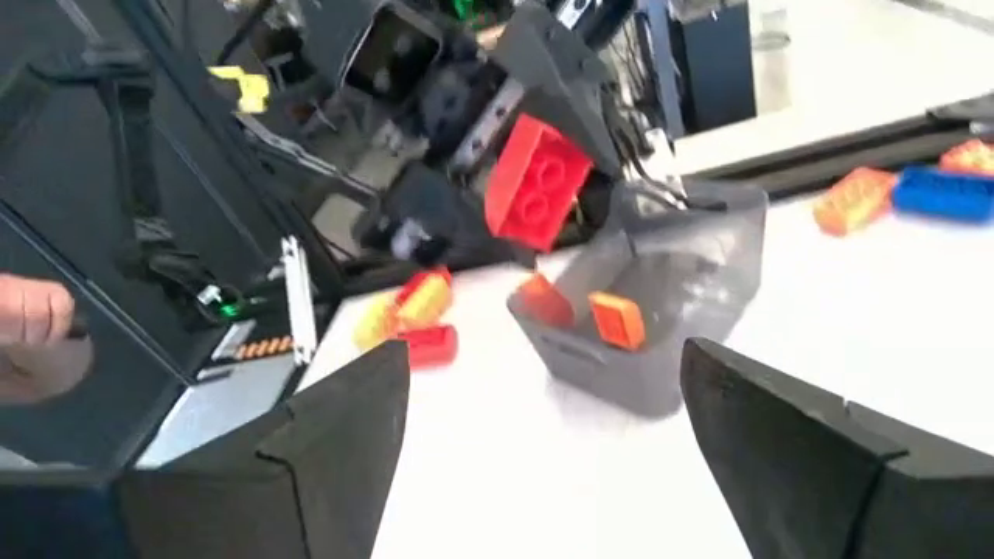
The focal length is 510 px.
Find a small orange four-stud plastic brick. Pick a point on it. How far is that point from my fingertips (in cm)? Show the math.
Where the fingertips would meet: pixel (544, 363), depth ≈ 10.9 cm
Small orange four-stud plastic brick: pixel (615, 311), depth ≈ 39.3 cm
Forward = object depth - fingertip depth = 39.3 - 10.9 = 28.4 cm
Right of the fingertips ≈ 8.3 cm
Down from the fingertips ≈ 0.8 cm
Distance = √(forward² + right² + down²) = √(28.4² + 8.3² + 0.8²) = 29.6 cm
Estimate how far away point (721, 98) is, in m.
1.94
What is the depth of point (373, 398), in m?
0.08
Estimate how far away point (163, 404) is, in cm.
195.0
